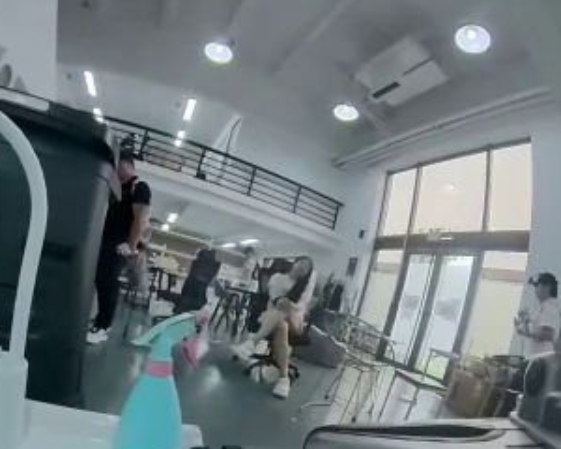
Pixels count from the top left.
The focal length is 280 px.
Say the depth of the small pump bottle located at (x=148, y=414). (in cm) About 22.3 cm
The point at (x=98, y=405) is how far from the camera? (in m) About 1.073 m
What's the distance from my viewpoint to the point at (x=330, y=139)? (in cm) About 695.4 cm
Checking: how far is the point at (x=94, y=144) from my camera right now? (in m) About 0.602 m
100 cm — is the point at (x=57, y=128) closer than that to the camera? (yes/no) Yes
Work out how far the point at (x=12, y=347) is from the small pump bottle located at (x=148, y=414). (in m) About 0.160 m
